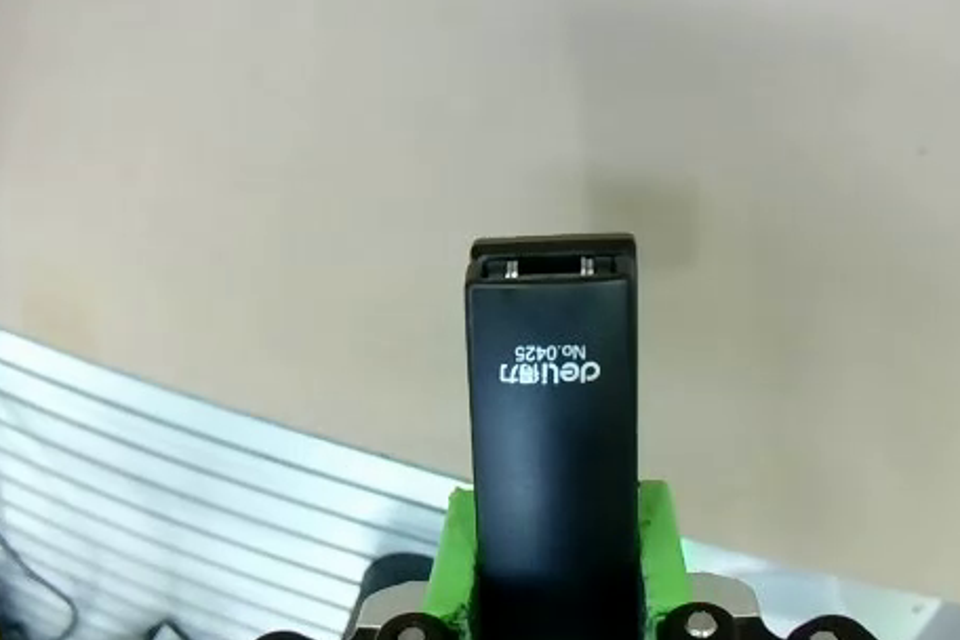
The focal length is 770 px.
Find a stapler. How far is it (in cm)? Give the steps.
Pixel: (554, 441)
Endpoints: (476, 523), (636, 520)
Size in pixels = sqrt((636 - 476)^2 + (523 - 520)^2) = 160 px
Physical size ≈ 2.6 cm
Depth = focal length * physical size / size in pixels = 770 * 2.6 / 160 = 12.5 cm
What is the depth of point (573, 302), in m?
0.115
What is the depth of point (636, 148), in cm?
24.4
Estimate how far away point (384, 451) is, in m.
0.308
